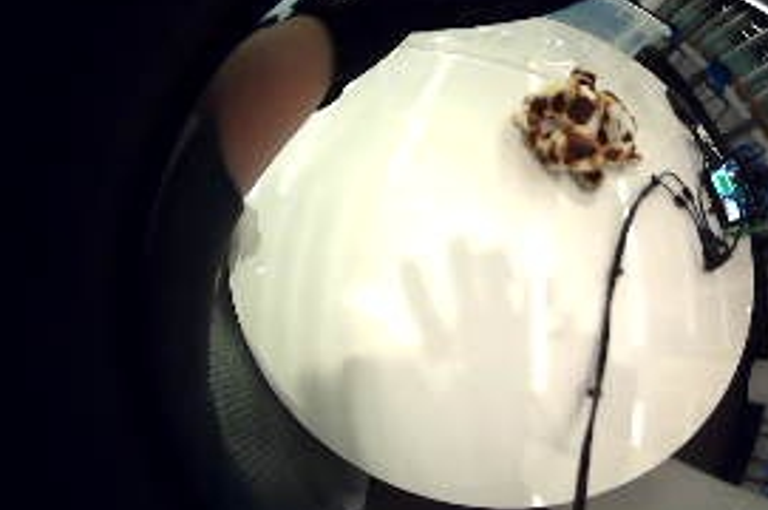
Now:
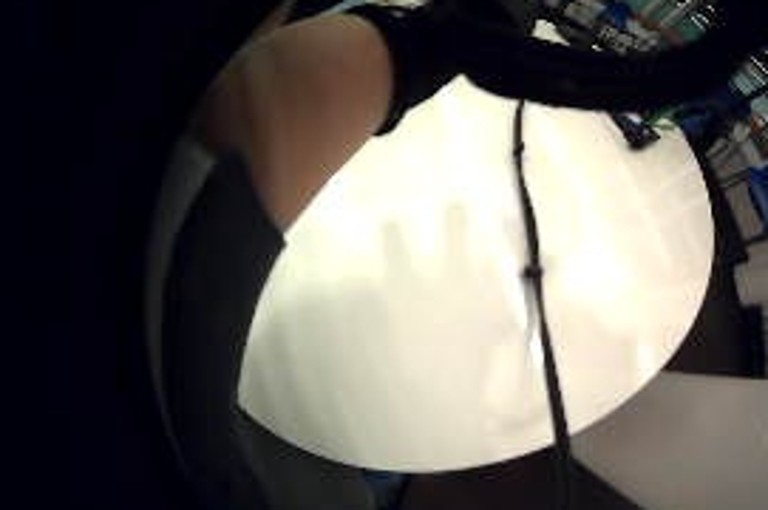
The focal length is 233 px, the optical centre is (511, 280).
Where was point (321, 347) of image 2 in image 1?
[392, 402]
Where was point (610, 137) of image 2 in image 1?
[692, 255]
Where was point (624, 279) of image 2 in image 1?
[652, 402]
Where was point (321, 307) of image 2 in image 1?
[400, 372]
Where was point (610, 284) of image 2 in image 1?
[639, 405]
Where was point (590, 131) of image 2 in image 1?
[677, 245]
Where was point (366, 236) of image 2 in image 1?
[458, 323]
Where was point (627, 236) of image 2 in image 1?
[669, 364]
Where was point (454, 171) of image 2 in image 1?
[553, 277]
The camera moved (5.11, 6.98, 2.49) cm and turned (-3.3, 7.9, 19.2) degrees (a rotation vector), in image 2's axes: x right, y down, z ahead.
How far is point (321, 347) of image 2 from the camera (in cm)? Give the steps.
In image 1: (392, 402)
Lens distortion: too large to triangulate
Depth ≈ 11.7 cm
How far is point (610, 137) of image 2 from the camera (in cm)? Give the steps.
In image 1: (692, 255)
Lens distortion: too large to triangulate
Depth ≈ 26.5 cm
